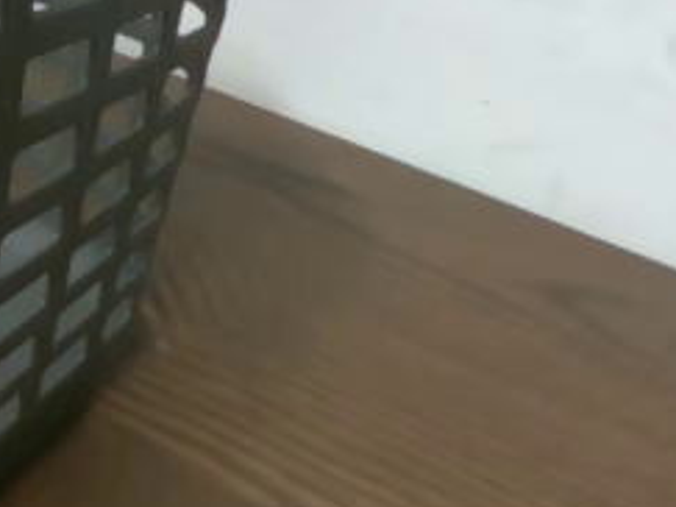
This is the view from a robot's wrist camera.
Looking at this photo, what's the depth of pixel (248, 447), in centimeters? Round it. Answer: 36 cm
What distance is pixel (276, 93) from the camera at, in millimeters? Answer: 653 mm
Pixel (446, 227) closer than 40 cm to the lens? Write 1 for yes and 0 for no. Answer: 0
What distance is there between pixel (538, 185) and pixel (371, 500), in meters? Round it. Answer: 0.32 m
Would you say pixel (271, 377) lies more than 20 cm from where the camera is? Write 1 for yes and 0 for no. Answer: 1
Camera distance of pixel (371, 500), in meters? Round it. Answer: 0.35 m
